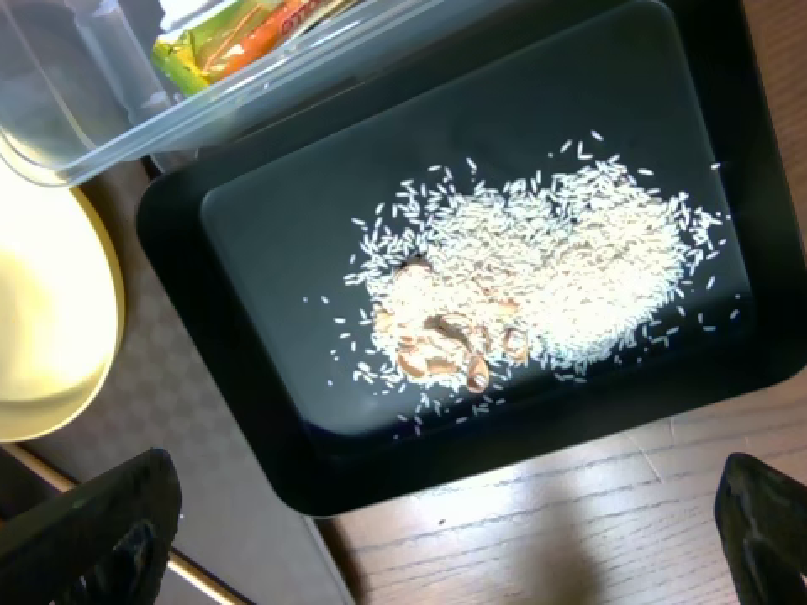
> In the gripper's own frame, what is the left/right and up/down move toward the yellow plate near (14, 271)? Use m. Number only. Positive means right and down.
-0.240, 0.040
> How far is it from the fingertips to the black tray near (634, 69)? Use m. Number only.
0.222
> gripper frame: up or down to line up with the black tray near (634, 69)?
up
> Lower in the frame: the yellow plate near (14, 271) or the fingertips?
the fingertips
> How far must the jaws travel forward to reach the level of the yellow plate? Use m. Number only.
0.209
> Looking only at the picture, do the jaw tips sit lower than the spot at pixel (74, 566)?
no
